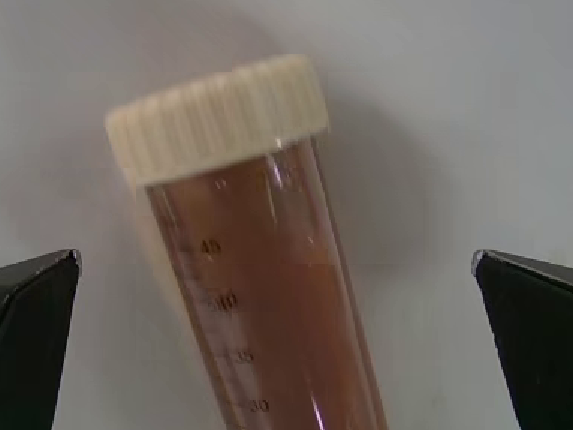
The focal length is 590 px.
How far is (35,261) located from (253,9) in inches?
2.56

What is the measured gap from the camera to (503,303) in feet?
0.321

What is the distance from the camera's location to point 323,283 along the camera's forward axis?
0.110m

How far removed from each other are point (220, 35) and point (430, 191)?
0.178 feet

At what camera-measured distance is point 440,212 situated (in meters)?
0.129

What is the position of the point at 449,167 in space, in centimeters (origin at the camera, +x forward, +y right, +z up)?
(13.0, 3.4, 1.0)

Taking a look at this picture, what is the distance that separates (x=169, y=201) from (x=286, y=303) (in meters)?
0.028

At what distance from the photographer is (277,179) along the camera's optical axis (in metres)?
0.102

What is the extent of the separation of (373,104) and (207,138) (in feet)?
0.141

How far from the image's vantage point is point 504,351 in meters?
0.096

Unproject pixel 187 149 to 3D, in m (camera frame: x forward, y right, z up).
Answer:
(0.099, -0.017, 0.011)

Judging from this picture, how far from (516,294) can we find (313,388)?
39 mm

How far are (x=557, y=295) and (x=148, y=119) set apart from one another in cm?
6.8

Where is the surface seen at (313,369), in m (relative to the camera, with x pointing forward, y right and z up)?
(0.110, 0.005, -0.029)

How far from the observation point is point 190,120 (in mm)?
99

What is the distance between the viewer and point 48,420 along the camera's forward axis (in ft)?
0.258

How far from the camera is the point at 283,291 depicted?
0.106 meters

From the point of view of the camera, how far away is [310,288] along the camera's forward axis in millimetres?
108
